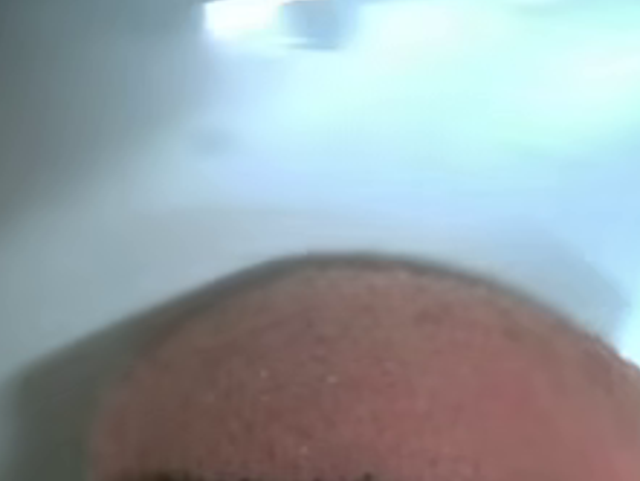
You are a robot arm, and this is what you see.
Less than 14 cm between the lens and the spot at (59, 444)? (yes/no)
Yes.
What depth does the camera see the spot at (134, 239) at in cm? Reply in plain English.
The estimated depth of the spot at (134, 239) from the camera is 7.9 cm.
The spot at (603, 126) and the spot at (178, 186): distance in cm? Reply in plain English.
The spot at (603, 126) and the spot at (178, 186) sit about 4.0 cm from each other.
I need to know if the spot at (105, 334) is closer than 20 cm to the camera. (yes/no)
Yes.
